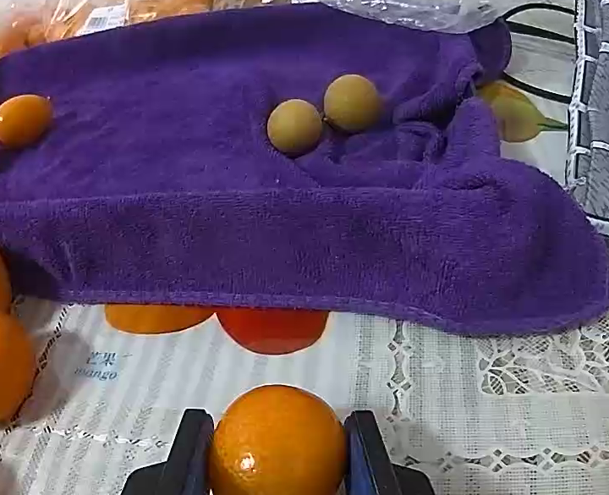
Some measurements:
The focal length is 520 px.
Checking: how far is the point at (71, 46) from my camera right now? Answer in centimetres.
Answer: Roughly 33.8 cm
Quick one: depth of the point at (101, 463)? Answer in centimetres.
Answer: Roughly 13.5 cm
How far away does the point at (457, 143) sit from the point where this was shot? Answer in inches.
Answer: Roughly 7.6 in
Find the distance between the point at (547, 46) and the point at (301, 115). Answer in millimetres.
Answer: Roughly 205 mm
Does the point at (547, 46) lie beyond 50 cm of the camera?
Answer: No
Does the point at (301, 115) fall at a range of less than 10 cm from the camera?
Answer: No
